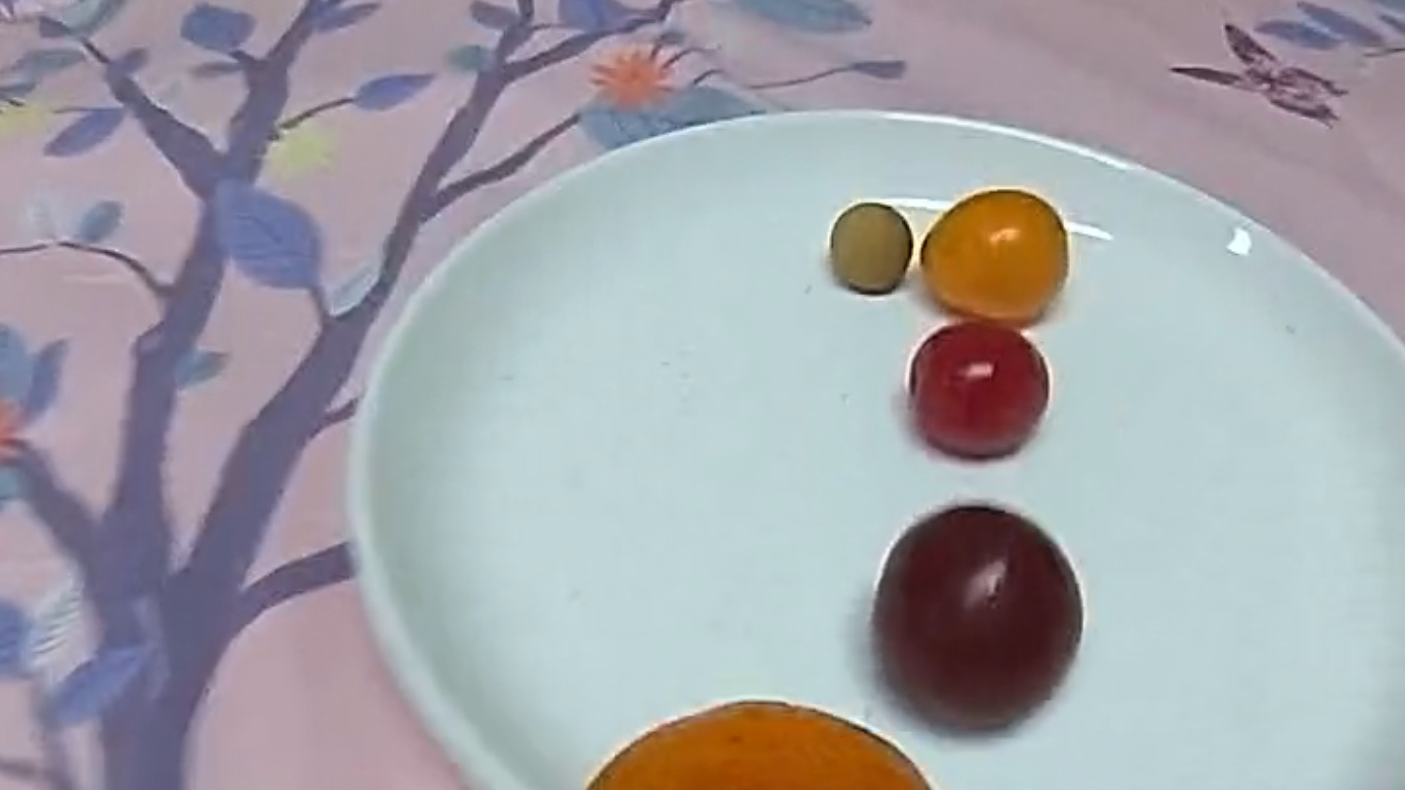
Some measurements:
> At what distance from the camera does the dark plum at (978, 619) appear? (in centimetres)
I'd say 21.2 cm.
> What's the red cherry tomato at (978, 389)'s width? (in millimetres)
roughly 33 mm
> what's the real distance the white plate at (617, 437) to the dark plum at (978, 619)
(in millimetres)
My estimate is 105 mm.
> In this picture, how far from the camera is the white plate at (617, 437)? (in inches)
Close to 11.0 in.
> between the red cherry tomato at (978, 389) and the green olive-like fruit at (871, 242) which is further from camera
Probably the green olive-like fruit.
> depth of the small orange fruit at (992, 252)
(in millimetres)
Somewhere near 298 mm.
